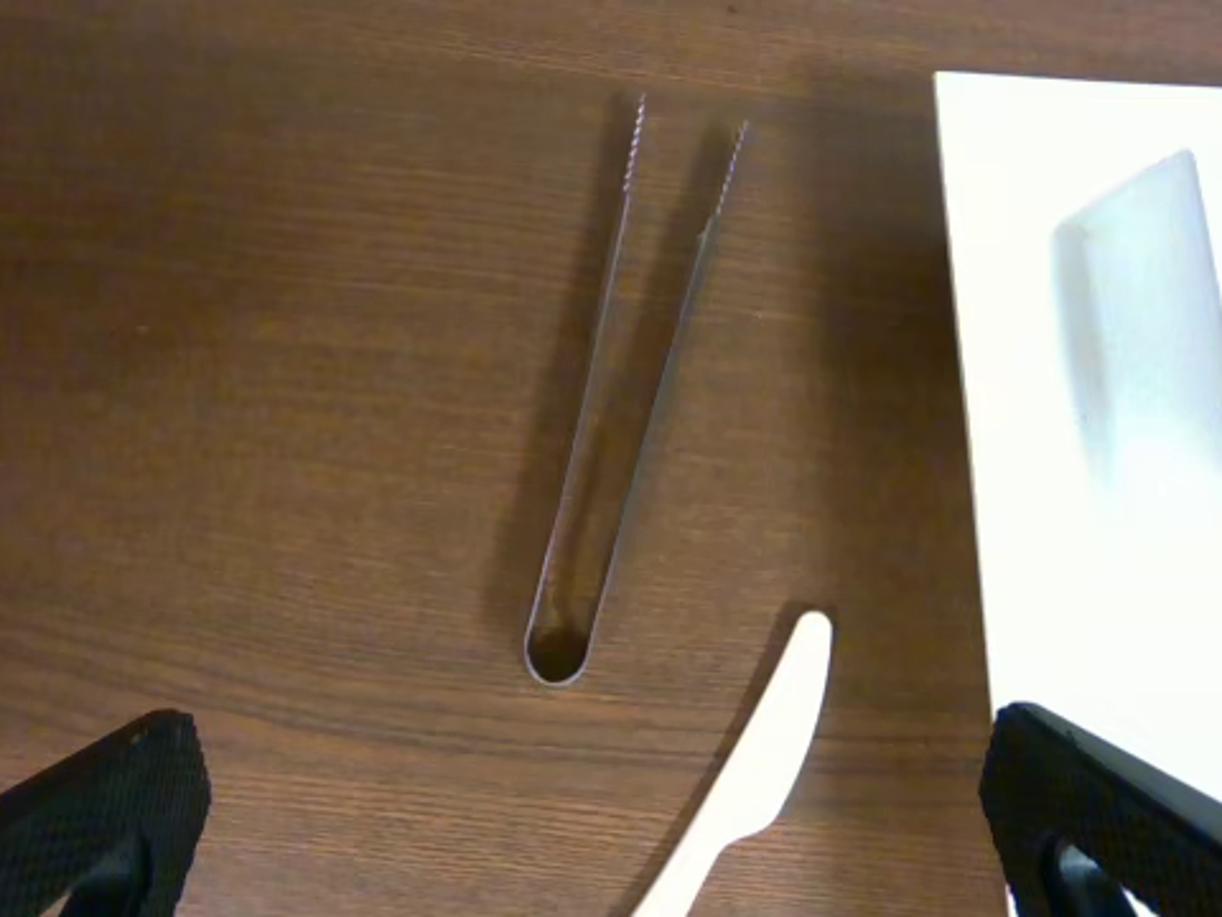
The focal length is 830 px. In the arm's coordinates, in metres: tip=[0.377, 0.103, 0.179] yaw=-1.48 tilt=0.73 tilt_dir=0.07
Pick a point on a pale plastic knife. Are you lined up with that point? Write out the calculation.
Pale plastic knife: at (747, 793)
Spot straight below the gripper: (583, 713)
Error right in the picture ≈ 0.054 m
Error up in the picture ≈ -0.024 m
Picture right, in the arm's axes = (cos(yaw), sin(yaw)) = (cos(-1.48), sin(-1.48)) = (0.091, -0.996)
Picture up, in the arm's axes = (-sin(yaw), cos(yaw)) = (0.996, 0.091)
Move = error right · picture right + error up · picture up = 0.054 · (0.091, -0.996) + (-0.024) · (0.996, 0.091) = (-0.019, -0.056) m
Target = tip + move = (0.377, 0.103) + (-0.019, -0.056) = (0.358, 0.047) m
Length of the move = √((-0.019)² + (-0.056)²) = 0.059 m
Lined up (within 0.02 m)? 0.059 ≥ 0.02, so no
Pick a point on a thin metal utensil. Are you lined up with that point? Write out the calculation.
Thin metal utensil: at (556, 645)
Spot straight below the gripper: (583, 713)
Error right in the picture ≈ -0.010 m
Error up in the picture ≈ 0.023 m
Picture right, in the arm's axes = (cos(yaw), sin(yaw)) = (cos(-1.48), sin(-1.48)) = (0.091, -0.996)
Picture up, in the arm's axes = (-sin(yaw), cos(yaw)) = (0.996, 0.091)
Move = error right · picture right + error up · picture up = -0.010 · (0.091, -0.996) + 0.023 · (0.996, 0.091) = (0.022, 0.012) m
Target = tip + move = (0.377, 0.103) + (0.022, 0.012) = (0.399, 0.115) m
Length of the move = √(0.022² + 0.012²) = 0.025 m
Lined up (within 0.02 m)? 0.025 ≥ 0.02, so no
